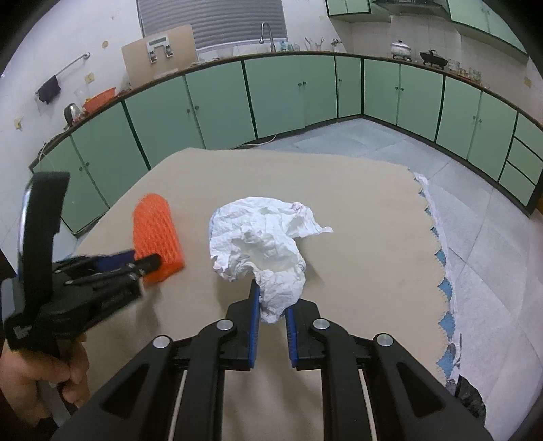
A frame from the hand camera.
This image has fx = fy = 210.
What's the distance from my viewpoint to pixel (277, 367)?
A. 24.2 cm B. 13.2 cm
B
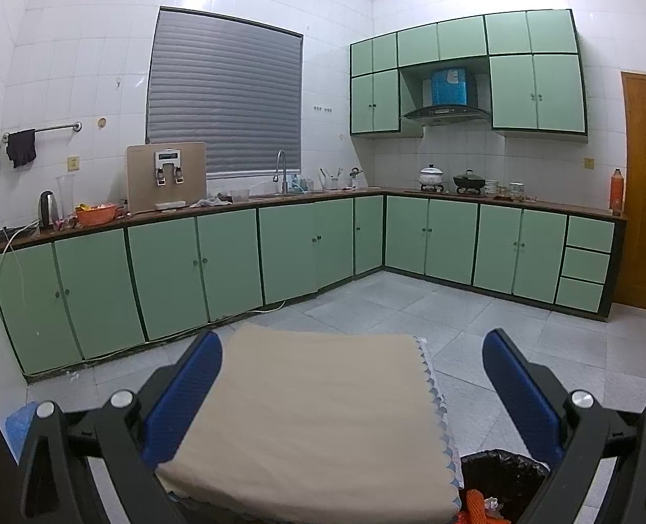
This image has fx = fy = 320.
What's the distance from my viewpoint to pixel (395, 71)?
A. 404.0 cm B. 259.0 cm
B
